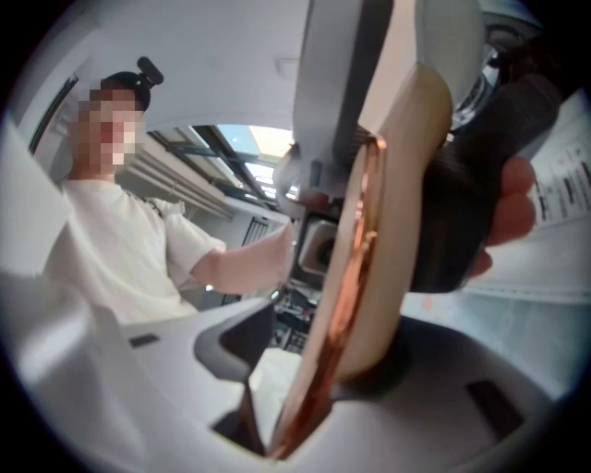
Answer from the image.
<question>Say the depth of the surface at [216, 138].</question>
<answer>Around 145.3 cm</answer>
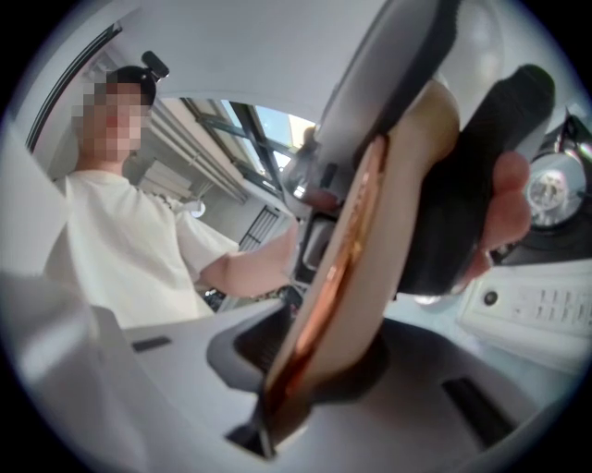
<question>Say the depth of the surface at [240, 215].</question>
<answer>Around 590.1 cm</answer>
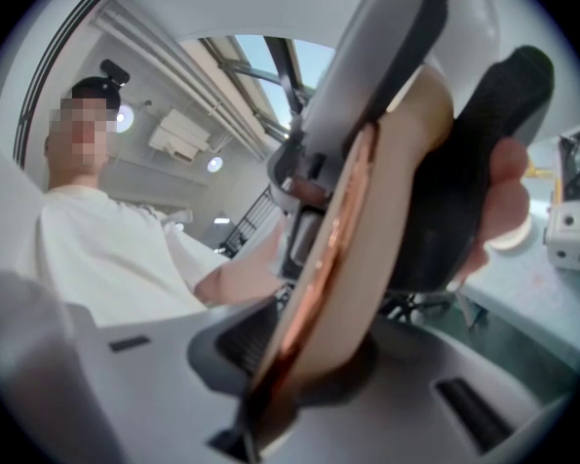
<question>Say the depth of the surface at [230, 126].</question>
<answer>Around 342.2 cm</answer>
